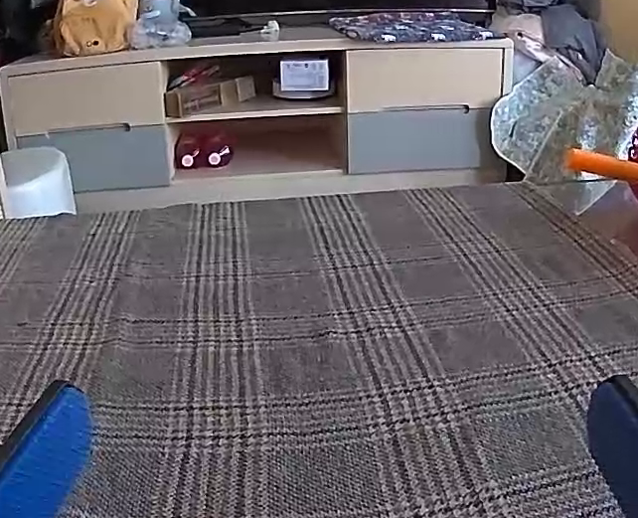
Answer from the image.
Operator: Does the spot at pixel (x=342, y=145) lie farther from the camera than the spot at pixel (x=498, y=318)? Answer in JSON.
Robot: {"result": true}
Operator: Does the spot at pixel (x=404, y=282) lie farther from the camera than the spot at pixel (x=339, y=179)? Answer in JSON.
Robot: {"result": false}
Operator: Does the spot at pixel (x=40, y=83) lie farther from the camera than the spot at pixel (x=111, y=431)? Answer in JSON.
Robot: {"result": true}
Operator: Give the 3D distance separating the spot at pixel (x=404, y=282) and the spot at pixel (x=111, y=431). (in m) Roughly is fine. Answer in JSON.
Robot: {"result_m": 0.3}
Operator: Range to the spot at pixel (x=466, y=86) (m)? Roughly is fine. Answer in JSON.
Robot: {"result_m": 1.7}
